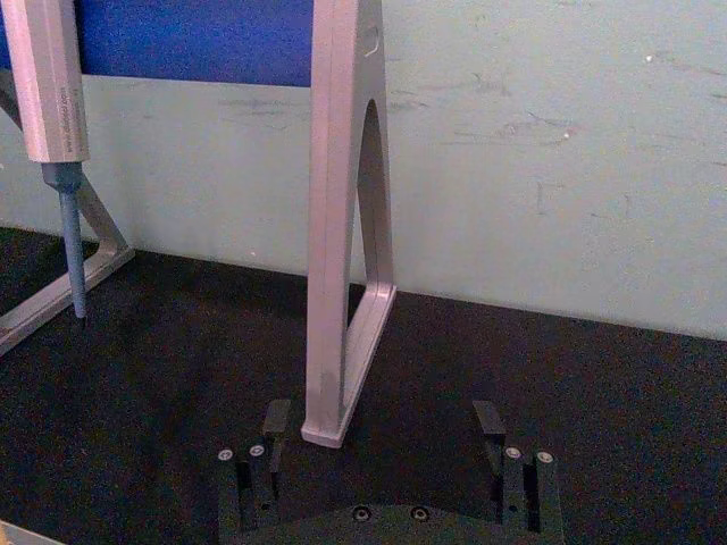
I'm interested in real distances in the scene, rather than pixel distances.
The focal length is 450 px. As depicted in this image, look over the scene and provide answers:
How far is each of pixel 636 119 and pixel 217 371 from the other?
1.131 feet

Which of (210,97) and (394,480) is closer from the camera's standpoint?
(394,480)

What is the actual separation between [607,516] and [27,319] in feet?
1.439

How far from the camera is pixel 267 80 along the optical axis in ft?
0.721

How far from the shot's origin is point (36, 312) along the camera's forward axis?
0.374 meters

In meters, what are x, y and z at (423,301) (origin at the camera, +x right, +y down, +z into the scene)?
(0.056, 0.026, 0.401)

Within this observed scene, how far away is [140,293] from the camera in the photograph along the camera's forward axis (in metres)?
0.417

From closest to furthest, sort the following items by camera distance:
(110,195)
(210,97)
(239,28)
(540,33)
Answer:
(239,28) → (540,33) → (210,97) → (110,195)

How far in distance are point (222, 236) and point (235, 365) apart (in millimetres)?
161

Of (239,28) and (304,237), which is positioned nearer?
(239,28)

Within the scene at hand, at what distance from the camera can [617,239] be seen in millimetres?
345

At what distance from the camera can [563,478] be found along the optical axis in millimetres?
260

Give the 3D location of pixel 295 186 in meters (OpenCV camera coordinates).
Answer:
(-0.058, -0.077, 0.399)

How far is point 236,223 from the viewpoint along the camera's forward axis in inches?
17.23

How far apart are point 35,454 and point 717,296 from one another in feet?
1.627

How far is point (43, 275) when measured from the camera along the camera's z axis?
44.4 cm

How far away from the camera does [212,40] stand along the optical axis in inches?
8.67

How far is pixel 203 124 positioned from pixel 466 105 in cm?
22.4

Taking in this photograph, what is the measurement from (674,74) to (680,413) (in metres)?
0.223

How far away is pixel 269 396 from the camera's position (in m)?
0.313

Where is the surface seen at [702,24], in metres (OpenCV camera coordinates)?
(0.204, -0.148, 0.265)

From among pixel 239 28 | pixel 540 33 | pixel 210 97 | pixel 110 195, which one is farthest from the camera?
pixel 110 195

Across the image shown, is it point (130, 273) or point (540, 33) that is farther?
point (130, 273)
